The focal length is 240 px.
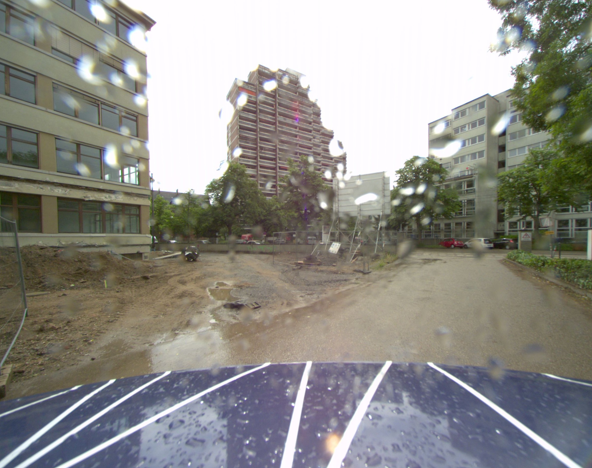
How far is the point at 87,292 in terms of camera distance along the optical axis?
7938mm

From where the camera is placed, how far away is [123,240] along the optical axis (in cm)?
2058

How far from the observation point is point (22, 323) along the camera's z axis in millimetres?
5030

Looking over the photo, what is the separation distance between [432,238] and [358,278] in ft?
133

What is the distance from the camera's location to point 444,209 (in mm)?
33726

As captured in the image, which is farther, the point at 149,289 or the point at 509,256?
the point at 509,256

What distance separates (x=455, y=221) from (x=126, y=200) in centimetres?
4624

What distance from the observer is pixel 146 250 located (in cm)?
2204

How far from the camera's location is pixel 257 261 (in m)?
18.7

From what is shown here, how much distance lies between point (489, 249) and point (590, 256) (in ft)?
57.9

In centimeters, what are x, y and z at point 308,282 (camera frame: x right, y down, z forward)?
(57, 198, 943)

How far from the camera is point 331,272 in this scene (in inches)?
453

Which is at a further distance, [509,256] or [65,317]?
[509,256]

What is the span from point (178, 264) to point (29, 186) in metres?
10.6

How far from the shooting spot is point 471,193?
3756 cm

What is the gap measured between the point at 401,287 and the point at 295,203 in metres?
20.7

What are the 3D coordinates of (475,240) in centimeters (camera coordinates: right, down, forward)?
(2445, 88, 3042)

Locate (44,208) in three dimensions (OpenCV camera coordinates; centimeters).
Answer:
(-1680, -166, 1701)

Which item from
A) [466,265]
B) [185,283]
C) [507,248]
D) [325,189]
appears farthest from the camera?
[507,248]

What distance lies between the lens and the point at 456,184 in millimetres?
39720

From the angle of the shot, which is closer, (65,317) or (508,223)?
(65,317)

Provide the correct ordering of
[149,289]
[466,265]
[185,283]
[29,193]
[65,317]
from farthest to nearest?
1. [29,193]
2. [466,265]
3. [185,283]
4. [149,289]
5. [65,317]

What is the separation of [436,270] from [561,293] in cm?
546
